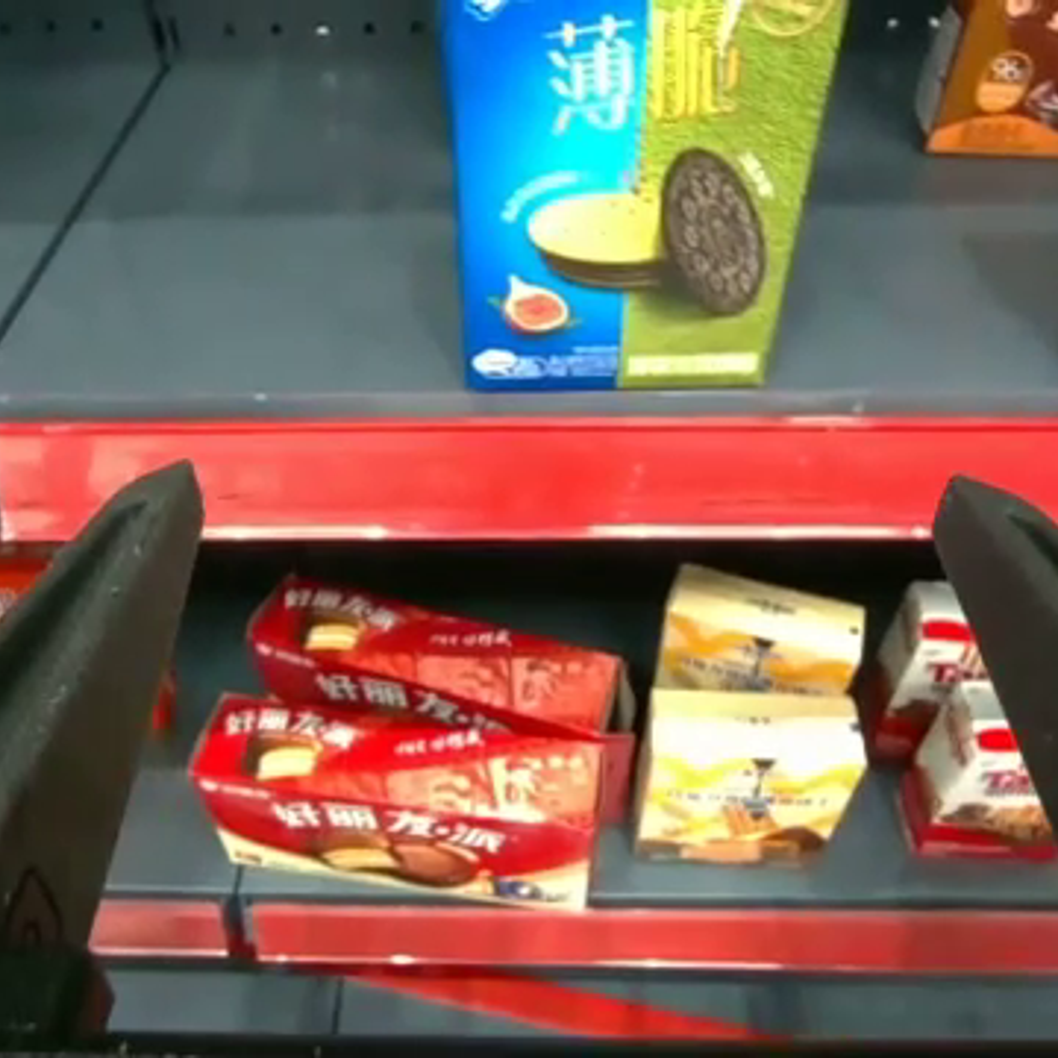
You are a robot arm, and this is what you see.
* **the red biscuit box at (377, 797) overall length (cm):** 23
